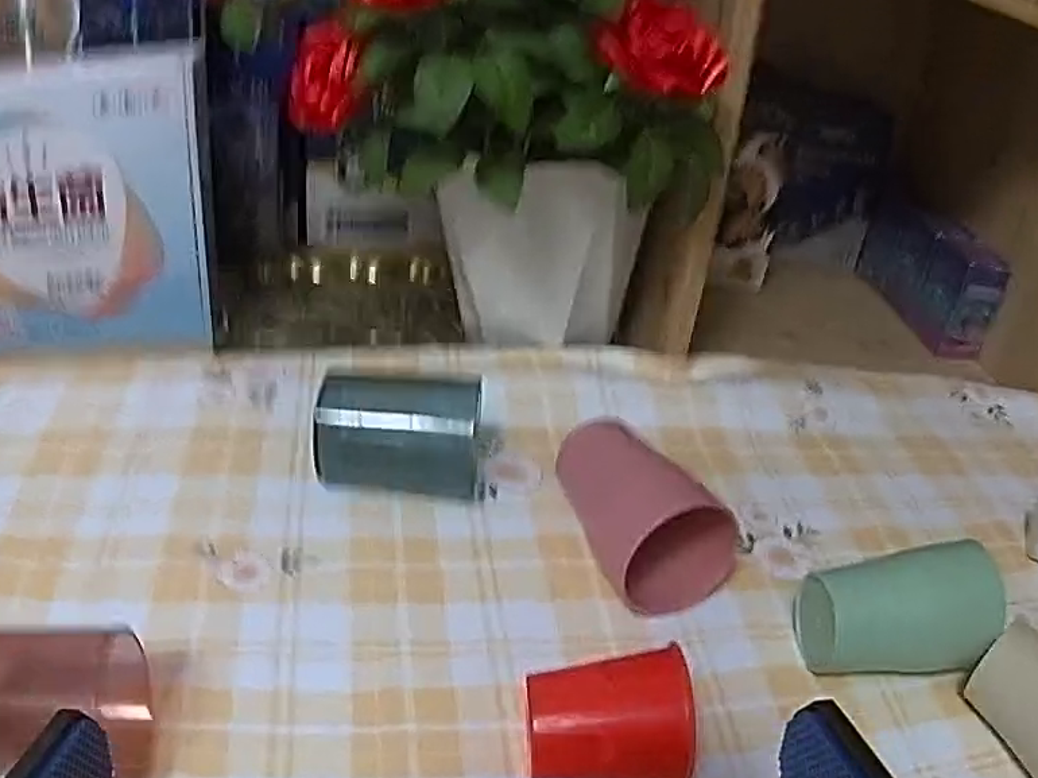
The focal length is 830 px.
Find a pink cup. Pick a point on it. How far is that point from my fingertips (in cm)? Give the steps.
Where the fingertips would meet: at (439, 689), depth: about 13.1 cm
Pink cup: at (682, 565), depth: about 44.7 cm
Ahead = object depth - fingertip depth = 44.7 - 13.1 = 31.6 cm
Right of the fingertips: about 13.5 cm
Down from the fingertips: about 1.7 cm
Straight-line distance = sqrt(ahead^2 + right^2 + down^2) = sqrt(31.6^2 + 13.5^2 + 1.7^2) = 34.4 cm
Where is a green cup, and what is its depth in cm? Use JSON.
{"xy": [929, 608], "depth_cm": 36.8}
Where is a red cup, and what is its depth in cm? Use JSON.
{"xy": [615, 723], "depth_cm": 31.7}
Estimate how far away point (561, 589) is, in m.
0.443
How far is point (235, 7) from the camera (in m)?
0.477
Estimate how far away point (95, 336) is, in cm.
65.0
